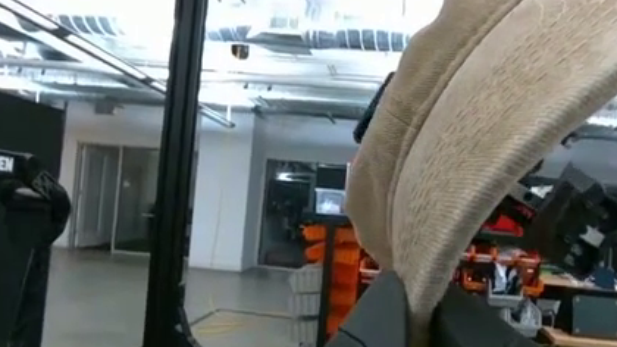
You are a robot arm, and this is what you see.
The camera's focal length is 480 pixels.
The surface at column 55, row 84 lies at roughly 5.4 meters from the camera.
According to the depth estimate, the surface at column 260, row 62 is 5.1 meters from the camera.
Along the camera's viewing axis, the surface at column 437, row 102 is 0.1 meters out.
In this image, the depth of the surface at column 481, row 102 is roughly 0.1 meters.
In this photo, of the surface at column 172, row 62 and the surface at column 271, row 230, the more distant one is the surface at column 271, row 230.
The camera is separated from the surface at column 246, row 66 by 5.1 meters.
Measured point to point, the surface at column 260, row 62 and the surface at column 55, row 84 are 2.2 meters apart.
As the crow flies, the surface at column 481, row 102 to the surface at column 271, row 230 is 5.5 meters.
